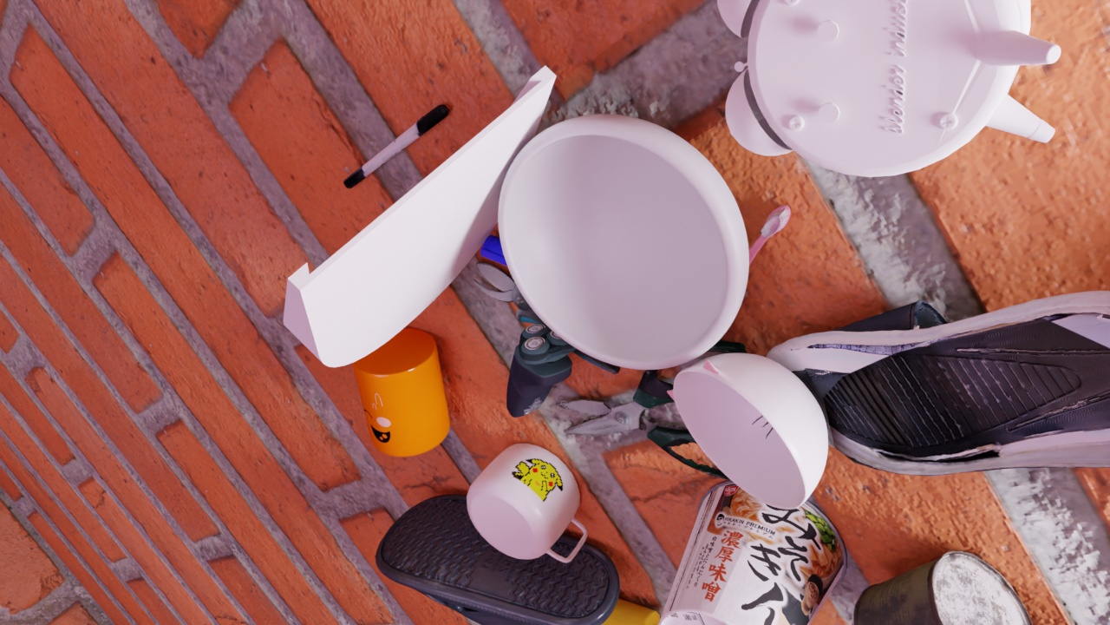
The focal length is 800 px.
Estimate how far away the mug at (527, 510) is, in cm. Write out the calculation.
Opposite edges: (466, 503), (580, 503)
Real size parallel to the image plane ≈ 10.7 cm
Apparent size = 580 − 466 = 114 px
Depth = focal length × real size / apparent size = 800 × 10.7 / 114 = 75.1 cm
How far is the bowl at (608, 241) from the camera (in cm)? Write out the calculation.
Opposite edges: (622, 116), (624, 368)
Real size parallel to the image plane ≈ 16.9 cm
Apparent size = √((624 − 622)² + (368 − 116)²) = 252 px
Depth = focal length × real size / apparent size = 800 × 16.9 / 252 = 53.7 cm
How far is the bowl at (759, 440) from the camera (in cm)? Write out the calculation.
Opposite edges: (696, 363), (808, 498)
Real size parallel to the image plane ≈ 11.8 cm
Apparent size = √((808 − 696)² + (498 − 363)²) = 175 px
Depth = focal length × real size / apparent size = 800 × 11.8 / 175 = 53.9 cm
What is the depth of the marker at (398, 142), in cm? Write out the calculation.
Opposite edges: (344, 185), (448, 106)
Real size parallel to the image plane ≈ 10.7 cm
Apparent size = √((448 − 344)² + (185 − 106)²) = 131 px
Depth = focal length × real size / apparent size = 800 × 10.7 / 131 = 65.3 cm
